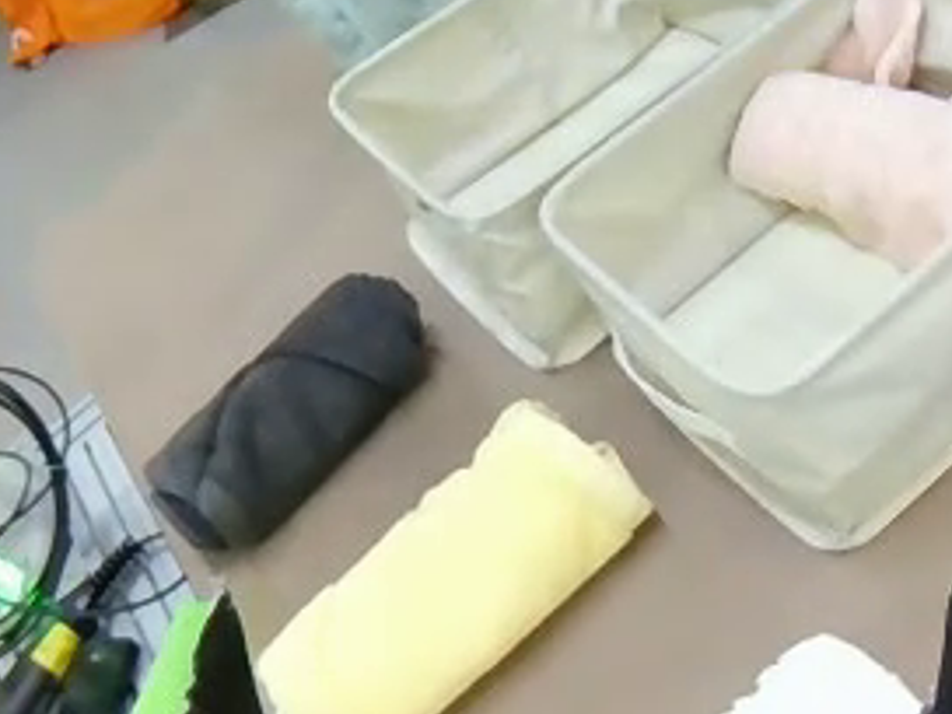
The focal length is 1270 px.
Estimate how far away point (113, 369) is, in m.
0.968
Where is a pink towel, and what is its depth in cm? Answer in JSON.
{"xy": [901, 166], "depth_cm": 62.1}
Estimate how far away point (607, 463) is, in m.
0.698
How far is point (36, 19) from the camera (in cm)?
360.4
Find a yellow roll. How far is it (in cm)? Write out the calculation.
Position in the image: (505, 540)
Endpoints: (386, 532), (507, 655)
Apparent span = sqrt((507 - 386)**2 + (655 - 532)**2) = 173 px
Physical span ~ 8.9 cm
Depth = focal length * physical span / apparent span = 1270 * 8.9 / 173 = 65.3 cm
